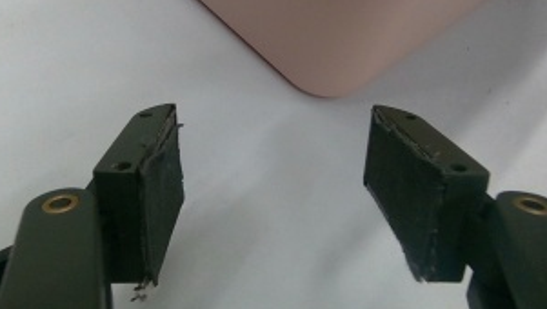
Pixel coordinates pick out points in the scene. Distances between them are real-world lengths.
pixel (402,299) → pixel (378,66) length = 8.6 centimeters
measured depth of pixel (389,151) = 9.9 centimeters
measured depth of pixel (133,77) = 15.3 centimeters
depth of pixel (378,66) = 15.9 centimeters
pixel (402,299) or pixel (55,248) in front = pixel (55,248)
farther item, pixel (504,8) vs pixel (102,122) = pixel (504,8)
